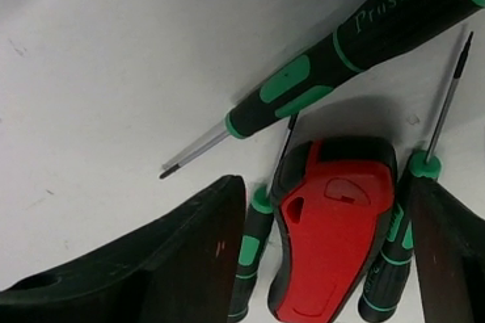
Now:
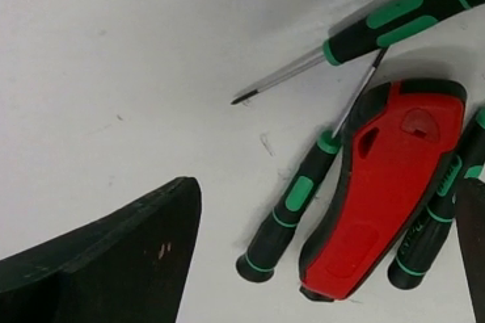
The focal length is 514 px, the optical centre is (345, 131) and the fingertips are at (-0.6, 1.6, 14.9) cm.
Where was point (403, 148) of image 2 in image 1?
[335, 212]
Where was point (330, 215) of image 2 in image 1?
[284, 269]
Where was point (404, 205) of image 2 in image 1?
[353, 258]
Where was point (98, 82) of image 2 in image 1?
[16, 163]
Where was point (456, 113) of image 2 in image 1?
[381, 176]
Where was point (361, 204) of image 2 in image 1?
[308, 259]
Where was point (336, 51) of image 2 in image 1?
[238, 126]
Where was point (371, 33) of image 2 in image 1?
[267, 107]
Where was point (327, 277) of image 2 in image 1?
[297, 316]
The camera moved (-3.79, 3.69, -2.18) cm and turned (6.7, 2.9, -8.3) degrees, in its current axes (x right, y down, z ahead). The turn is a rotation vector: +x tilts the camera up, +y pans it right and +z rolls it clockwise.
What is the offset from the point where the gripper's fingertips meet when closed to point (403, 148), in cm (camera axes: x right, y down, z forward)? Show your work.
In image 1: (335, 212)
Lens distortion: small
Without the rotation = (335, 212) rotated by (-6.7, -2.9, 8.3) degrees = (292, 271)
Parallax in y = 271 - 148 = 123 px
Pixels from centre = 271 - 131 = 140 px
Depth = (focal length · move down - pixels from centre · move ahead) / parallax = (514 · 3.69 - 140 · (-2.18)) / 123 = (1896.66 - (-305.2)) / 123 = 2201.86 / 123 = 17.9 cm
Right of the camera = (x - centre x) · depth / focal length = (403 - 345) · 17.9 / 514 = 2.0 cm
Down from the camera = (y - centre y) · depth / focal length = (148 - 131) · 17.9 / 514 = 0.6 cm
From the fingertips = (right, down, depth) - fingertips = (2.0, 0.6, 17.9) - (-0.6, 1.6, 14.9) = (2.6, -1.0, 3.0) cm
If I closed now, would that point be between the fingertips? no
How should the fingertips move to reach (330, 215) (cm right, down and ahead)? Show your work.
In image 1: (284, 269)
Lens distortion: small
Without the rotation = (284, 269) rotated by (-6.7, -2.9, 8.3) degrees = (230, 324)
Parallax in y = 324 - 215 = 109 px
Pixels from centre = 324 - 131 = 193 px
Depth = (focal length · move down - pixels from centre · move ahead) / parallax = (514 · 3.69 - 193 · (-2.18)) / 109 = (1896.66 - (-420.74)) / 109 = 2317.4 / 109 = 21.3 cm
Right of the camera = (x - centre x) · depth / focal length = (330 - 345) · 21.3 / 514 = -0.6 cm
Down from the camera = (y - centre y) · depth / focal length = (215 - 131) · 21.3 / 514 = 3.5 cm
From the fingertips = (right, down, depth) - fingertips = (-0.6, 3.5, 21.3) - (-0.6, 1.6, 14.9) = (0.0, 1.9, 6.4) cm
If I closed now, would that point be between the fingertips? no
